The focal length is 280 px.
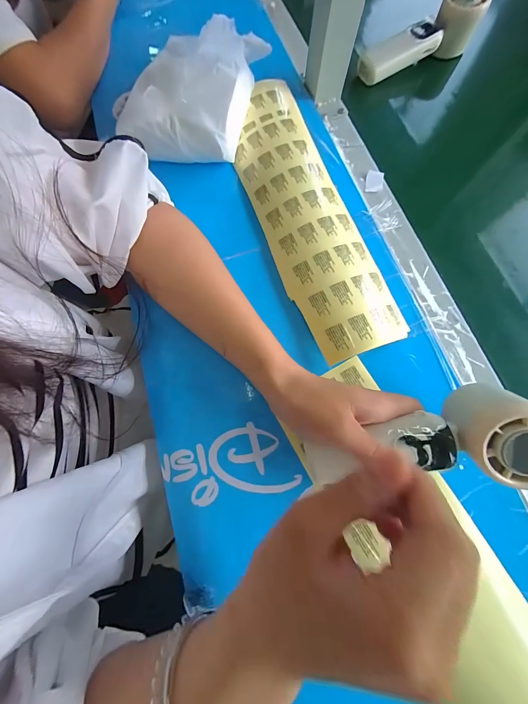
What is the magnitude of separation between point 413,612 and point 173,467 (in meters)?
0.212

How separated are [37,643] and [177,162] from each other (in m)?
0.469

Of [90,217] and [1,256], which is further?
[90,217]

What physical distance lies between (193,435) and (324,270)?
206 mm

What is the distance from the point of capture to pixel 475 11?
0.344m

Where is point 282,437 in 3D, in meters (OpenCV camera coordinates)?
(0.015, 0.077, 0.269)

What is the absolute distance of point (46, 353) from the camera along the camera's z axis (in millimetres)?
188

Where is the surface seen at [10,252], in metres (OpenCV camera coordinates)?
(-0.170, -0.067, 0.166)

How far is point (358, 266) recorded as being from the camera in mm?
281

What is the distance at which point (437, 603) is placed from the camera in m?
0.108

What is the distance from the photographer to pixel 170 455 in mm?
269

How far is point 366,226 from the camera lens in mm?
313

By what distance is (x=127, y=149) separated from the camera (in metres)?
0.206

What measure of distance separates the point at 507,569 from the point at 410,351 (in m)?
0.182

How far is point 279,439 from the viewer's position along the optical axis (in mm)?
269

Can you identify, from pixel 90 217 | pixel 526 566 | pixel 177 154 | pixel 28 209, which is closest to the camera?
pixel 28 209

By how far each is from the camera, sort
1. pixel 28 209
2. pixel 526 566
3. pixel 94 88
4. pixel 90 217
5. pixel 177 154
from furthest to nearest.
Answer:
1. pixel 94 88
2. pixel 177 154
3. pixel 526 566
4. pixel 90 217
5. pixel 28 209

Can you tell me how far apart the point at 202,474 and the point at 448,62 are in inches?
26.12

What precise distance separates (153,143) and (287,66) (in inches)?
9.51

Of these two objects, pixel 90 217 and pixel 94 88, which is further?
pixel 94 88

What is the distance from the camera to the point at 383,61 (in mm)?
357

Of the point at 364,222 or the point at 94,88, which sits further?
the point at 94,88

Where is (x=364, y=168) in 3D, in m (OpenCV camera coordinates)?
(0.124, -0.233, 0.339)
